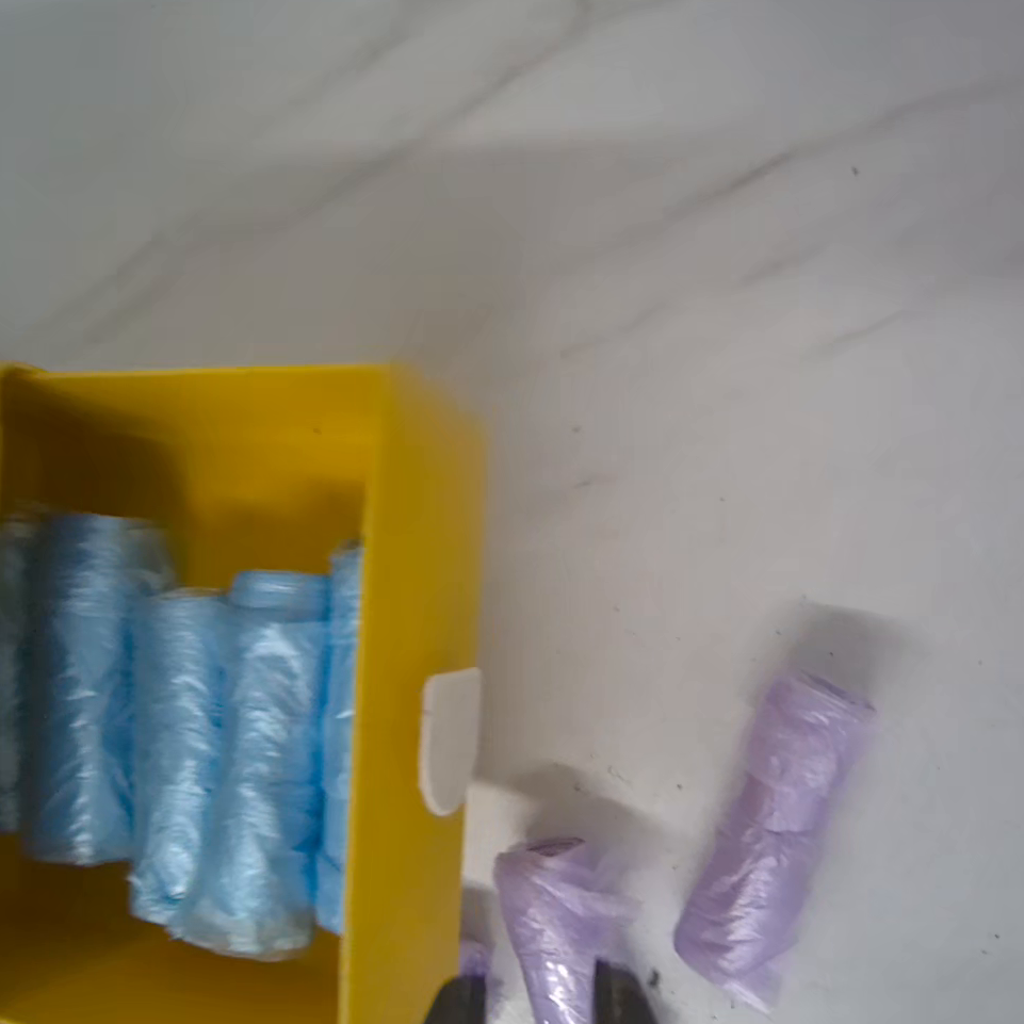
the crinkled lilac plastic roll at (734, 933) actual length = 104 millimetres
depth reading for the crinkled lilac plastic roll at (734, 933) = 248 millimetres
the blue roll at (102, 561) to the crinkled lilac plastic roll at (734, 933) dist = 243 millimetres
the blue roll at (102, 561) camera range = 236 millimetres
